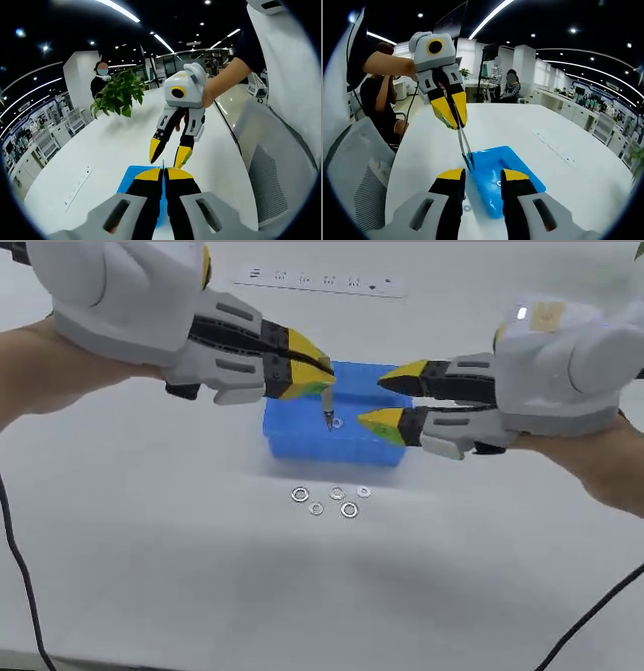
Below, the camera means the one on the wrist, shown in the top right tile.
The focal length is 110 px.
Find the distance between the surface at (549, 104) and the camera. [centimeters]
294
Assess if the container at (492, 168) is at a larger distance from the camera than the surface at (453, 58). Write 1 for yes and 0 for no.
1
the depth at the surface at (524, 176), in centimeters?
8
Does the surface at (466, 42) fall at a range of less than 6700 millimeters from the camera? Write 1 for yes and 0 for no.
1
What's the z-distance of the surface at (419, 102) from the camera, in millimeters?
2795
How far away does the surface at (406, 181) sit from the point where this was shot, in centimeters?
18
